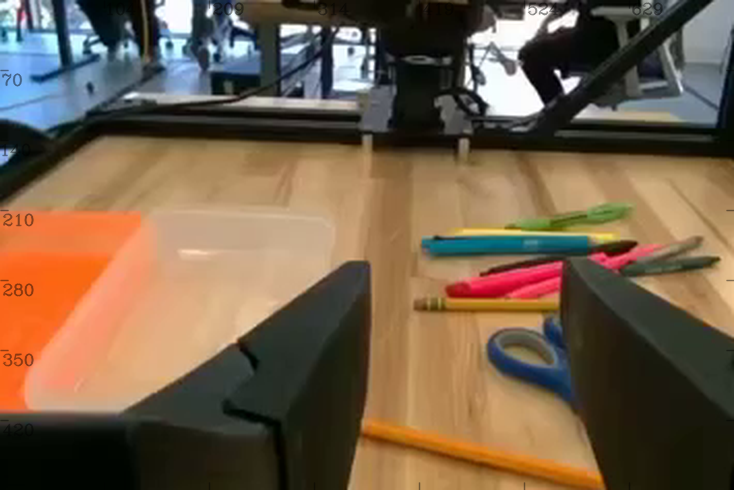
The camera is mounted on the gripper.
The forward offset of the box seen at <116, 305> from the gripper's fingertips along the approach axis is 10.1 in.
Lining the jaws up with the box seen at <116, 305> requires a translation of 7.5 in left and 6.2 in down.
